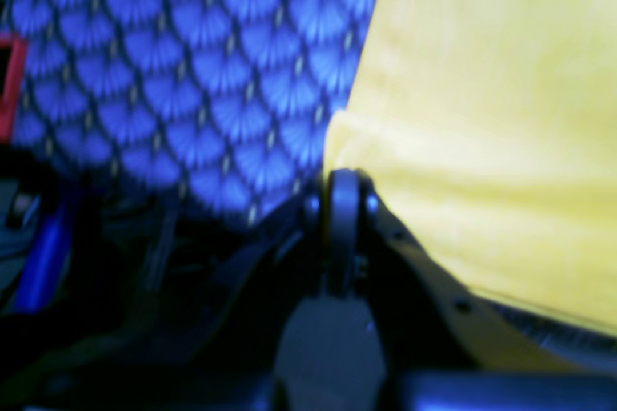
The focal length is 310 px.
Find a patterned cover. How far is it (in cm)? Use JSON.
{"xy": [184, 95], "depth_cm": 16.6}
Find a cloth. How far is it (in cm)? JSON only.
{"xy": [512, 126], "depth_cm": 15.9}
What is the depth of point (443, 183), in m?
0.160
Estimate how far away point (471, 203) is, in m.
0.160
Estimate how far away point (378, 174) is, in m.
0.161
